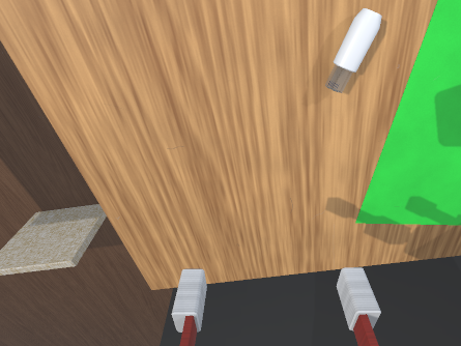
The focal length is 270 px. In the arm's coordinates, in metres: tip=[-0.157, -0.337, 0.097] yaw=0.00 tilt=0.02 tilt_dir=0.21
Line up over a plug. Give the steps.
Plug: pixel (353, 49)
Spot straight below the gripper: (258, 152)
Offset right in the image ~ 0.058 m
Offset up in the image ~ 0.079 m
Image right, in the arm's axes = (cos(yaw), sin(yaw)) = (cos(0.00), sin(0.00)) = (1.000, 0.000)
Image up, in the arm's axes = (-sin(yaw), cos(yaw)) = (0.000, 1.000)
Move = offset right * image right + offset up * image up = 0.058 * (1.000, 0.000) + 0.079 * (0.000, 1.000) = (0.058, 0.079) m
Goal = tip + move = (-0.157, -0.337) + (0.058, 0.079) = (-0.099, -0.258) m
Length of the move = sqrt(0.058**2 + 0.079**2) = 0.098 m
Lined up before the move (within 0.02 m)? 0.098 >= 0.02, so no
